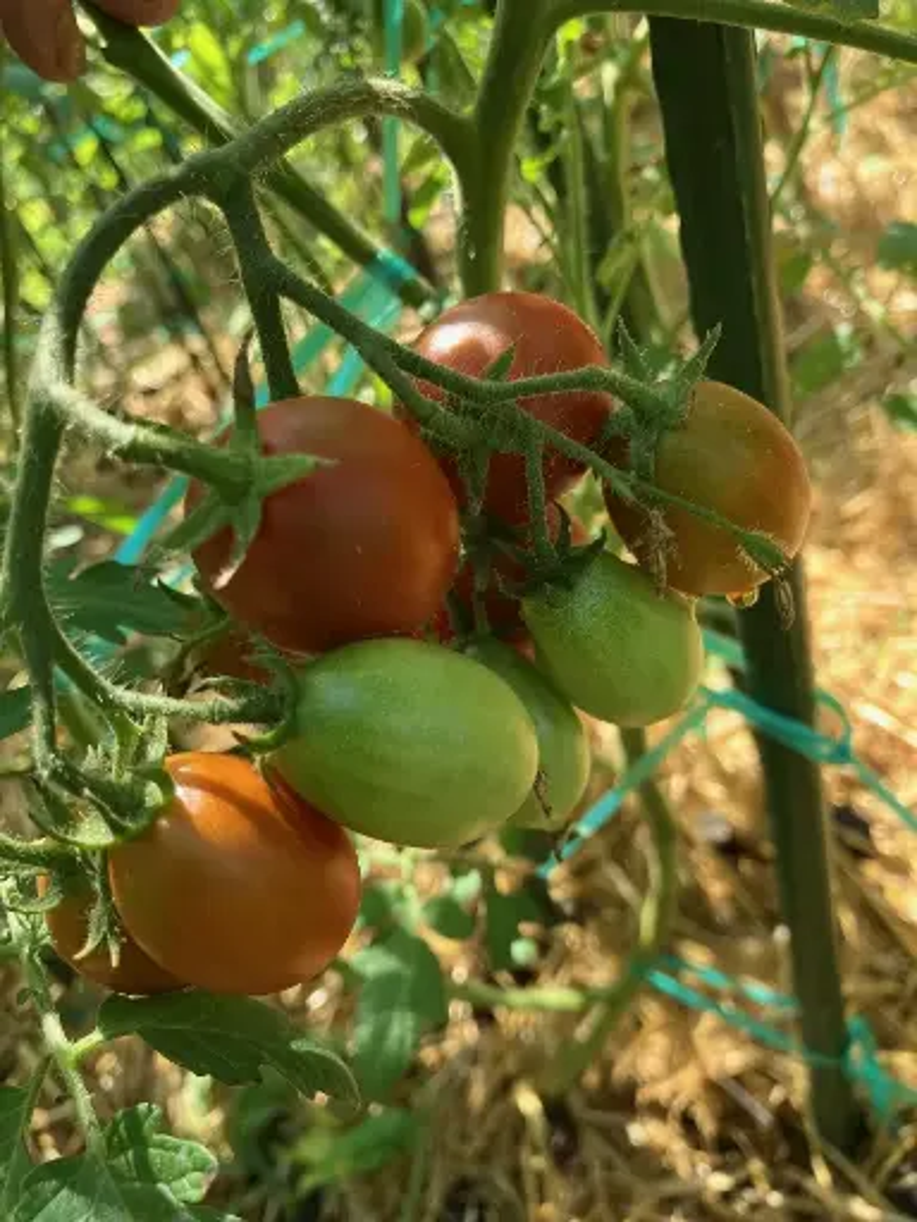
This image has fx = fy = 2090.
Question: Set the gripper width for the green unripe tomato located at (409, 743): how wide is it? Report lengths in cm. Roughly is fine. Answer in a sentence.
Answer: The real-world width of the green unripe tomato located at (409, 743) is close to 3 cm.

Question: What would you say the width of the ripe dark red tomato located at (342, 533) is? Report lengths in cm. Roughly is fine. Answer in a sentence.
Answer: The ripe dark red tomato located at (342, 533) has a width of 4 cm.

Question: I'm trying to tell which is farther from the camera, the green unripe tomato located at (409, 743) or the green leaf located at (228, 1041). Answer in a sentence.
Answer: Comparing how far the green unripe tomato located at (409, 743) and the green leaf located at (228, 1041) are from the camera, the farther is the green leaf.

Question: As seen in the photo, which lies farther from the camera: the ripe dark red tomato located at (342, 533) or the vertical garden stake? Answer in a sentence.
Answer: Between the ripe dark red tomato located at (342, 533) and the vertical garden stake, the greater distance from the camera belongs to the vertical garden stake.

Question: Along its longest axis, how long is the tomato cluster? Report lengths in cm. Roughly is fine. Answer in a sentence.
Answer: The estimate for the length of the tomato cluster is 14 cm.

